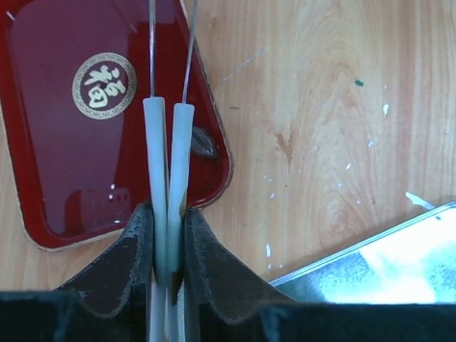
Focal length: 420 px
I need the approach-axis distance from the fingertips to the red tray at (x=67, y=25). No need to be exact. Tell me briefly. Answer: 237 mm forward.
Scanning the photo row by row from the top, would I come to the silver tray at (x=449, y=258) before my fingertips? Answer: No.
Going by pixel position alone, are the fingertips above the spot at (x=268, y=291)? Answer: Yes.
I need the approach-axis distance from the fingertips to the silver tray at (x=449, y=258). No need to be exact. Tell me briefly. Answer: 38 mm forward.
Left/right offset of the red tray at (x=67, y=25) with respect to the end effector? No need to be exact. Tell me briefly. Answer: It's 92 mm left.
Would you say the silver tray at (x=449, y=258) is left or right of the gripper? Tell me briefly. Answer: Pretty sure it's right.
